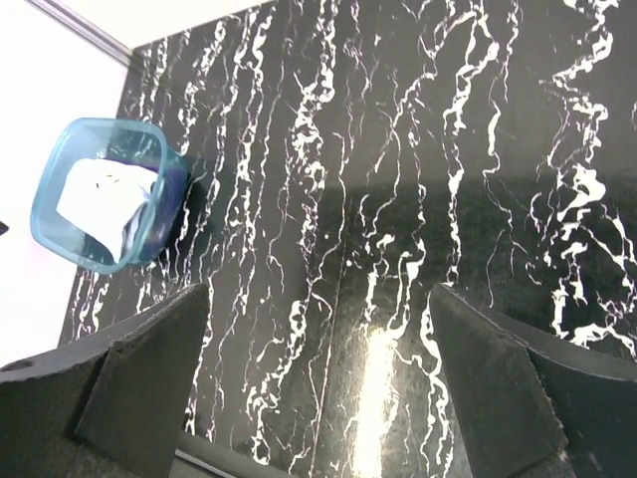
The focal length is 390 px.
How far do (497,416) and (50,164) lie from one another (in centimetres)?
89.8

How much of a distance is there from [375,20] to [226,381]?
1.781 ft

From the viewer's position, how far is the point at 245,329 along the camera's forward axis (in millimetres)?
536

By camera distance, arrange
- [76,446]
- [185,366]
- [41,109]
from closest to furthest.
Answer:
1. [76,446]
2. [185,366]
3. [41,109]

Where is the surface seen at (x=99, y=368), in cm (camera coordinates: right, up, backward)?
(-4.5, -2.5, -7.8)

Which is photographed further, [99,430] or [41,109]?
[41,109]

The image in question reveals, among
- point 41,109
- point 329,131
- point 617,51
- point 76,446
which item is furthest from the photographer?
point 41,109

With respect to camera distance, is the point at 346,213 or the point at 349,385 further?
the point at 346,213

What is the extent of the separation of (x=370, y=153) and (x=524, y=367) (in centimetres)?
44.1

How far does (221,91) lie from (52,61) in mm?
376

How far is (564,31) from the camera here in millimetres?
415

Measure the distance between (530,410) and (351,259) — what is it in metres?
0.401

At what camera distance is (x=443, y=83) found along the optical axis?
47.1 centimetres

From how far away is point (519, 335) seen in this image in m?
0.093

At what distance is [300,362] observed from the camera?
0.483 meters

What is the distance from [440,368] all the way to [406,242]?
14.1cm

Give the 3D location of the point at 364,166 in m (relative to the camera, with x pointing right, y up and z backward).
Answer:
(0.054, 0.098, -0.499)

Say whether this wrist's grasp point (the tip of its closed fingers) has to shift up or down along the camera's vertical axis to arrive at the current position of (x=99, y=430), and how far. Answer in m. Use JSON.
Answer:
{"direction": "down", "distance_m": 0.018}

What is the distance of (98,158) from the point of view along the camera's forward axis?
0.796 meters

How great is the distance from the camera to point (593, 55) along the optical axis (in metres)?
0.396

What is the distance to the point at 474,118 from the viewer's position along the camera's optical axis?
442 millimetres

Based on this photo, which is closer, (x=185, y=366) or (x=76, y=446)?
(x=76, y=446)

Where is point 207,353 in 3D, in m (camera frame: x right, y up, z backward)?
(-0.166, -0.158, -0.559)

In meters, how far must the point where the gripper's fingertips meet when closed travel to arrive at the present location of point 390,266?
0.314

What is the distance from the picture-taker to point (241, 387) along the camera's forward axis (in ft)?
1.697

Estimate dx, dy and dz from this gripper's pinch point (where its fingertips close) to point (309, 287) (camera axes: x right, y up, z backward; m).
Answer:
(-0.015, -0.037, -0.351)

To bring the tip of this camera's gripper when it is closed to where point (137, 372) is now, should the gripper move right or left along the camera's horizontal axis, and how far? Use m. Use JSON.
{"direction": "left", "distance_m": 0.043}
